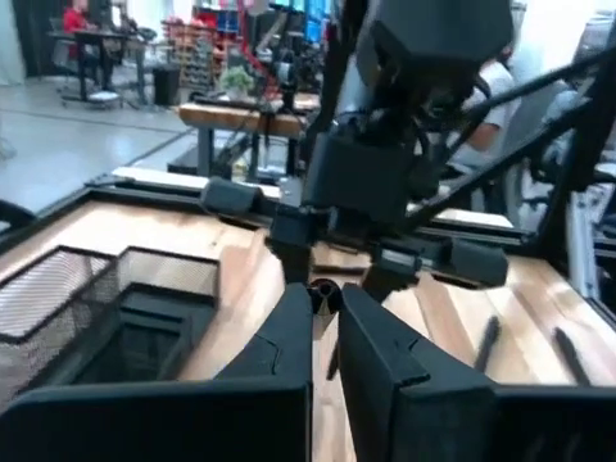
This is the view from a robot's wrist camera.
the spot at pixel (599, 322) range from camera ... 0.51 m
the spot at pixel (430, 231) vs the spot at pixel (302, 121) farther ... the spot at pixel (302, 121)
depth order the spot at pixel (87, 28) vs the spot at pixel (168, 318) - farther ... the spot at pixel (87, 28)
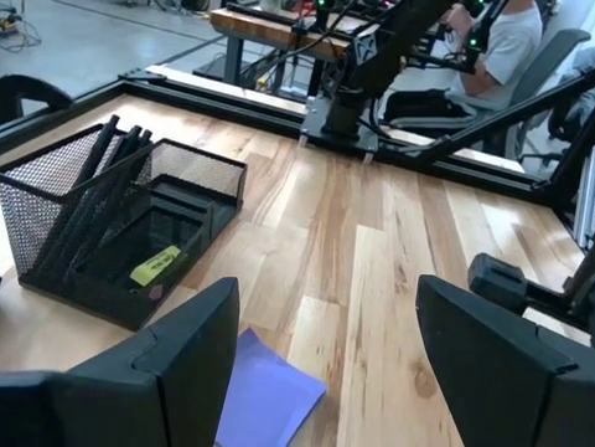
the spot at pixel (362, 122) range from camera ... 0.66 m
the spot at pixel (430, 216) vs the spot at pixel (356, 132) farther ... the spot at pixel (356, 132)
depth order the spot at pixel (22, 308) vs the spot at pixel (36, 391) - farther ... the spot at pixel (22, 308)
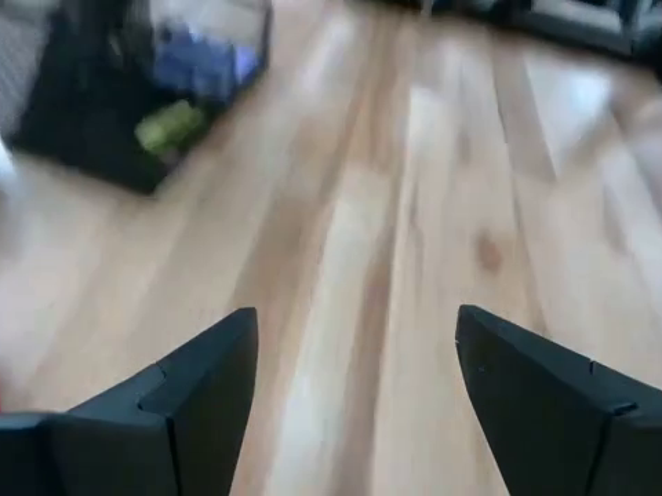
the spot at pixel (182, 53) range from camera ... 0.32 m
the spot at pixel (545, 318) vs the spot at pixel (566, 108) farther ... the spot at pixel (566, 108)
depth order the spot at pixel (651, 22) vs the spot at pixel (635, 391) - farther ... the spot at pixel (651, 22)
